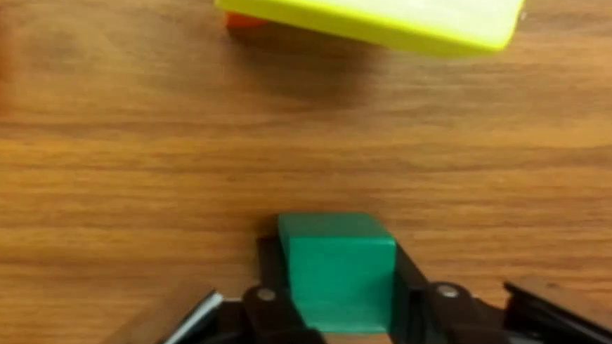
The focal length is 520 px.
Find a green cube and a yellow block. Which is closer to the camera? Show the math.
Green cube: at (337, 243), depth ~ 14.5 cm
Yellow block: at (433, 8), depth ~ 10.1 cm
Depths: 10.1 < 14.5
Answer: yellow block
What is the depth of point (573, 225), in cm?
18.2
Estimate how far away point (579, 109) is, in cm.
17.2
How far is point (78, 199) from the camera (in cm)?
17.2
